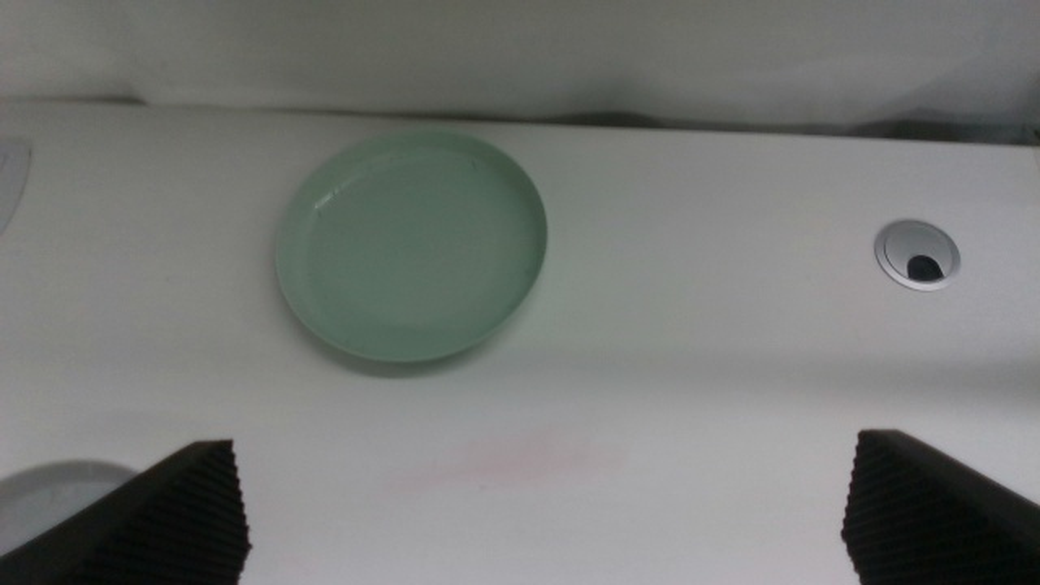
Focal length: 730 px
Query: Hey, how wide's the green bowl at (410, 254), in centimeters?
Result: about 19.1 centimeters
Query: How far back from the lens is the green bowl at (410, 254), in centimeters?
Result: about 53.5 centimeters
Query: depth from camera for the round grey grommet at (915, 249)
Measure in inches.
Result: about 20.4 inches
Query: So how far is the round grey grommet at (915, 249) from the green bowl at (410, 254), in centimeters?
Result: about 35.7 centimeters
